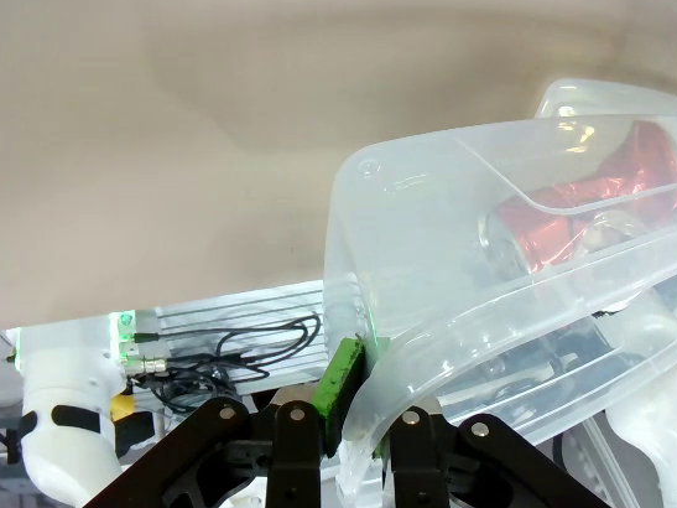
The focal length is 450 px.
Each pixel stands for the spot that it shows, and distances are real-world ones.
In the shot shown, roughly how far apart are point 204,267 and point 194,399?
46.0 centimetres

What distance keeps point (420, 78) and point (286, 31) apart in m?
0.100

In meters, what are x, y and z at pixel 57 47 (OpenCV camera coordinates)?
(-0.156, -0.115, 0.197)

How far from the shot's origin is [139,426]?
742mm

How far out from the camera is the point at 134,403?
0.679m

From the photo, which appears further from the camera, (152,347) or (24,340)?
(152,347)

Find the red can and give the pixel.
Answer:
(584,202)

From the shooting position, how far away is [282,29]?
23.7cm

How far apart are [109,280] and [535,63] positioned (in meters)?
0.380

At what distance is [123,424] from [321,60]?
739 mm

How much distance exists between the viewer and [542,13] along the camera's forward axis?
0.885ft

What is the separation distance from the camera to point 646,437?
1.714 feet

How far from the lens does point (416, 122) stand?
315mm

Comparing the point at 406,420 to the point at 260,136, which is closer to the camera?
the point at 406,420

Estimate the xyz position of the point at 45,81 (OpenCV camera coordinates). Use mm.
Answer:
(-169, -100, 207)

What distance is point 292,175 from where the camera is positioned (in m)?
0.318

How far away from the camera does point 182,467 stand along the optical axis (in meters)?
0.090
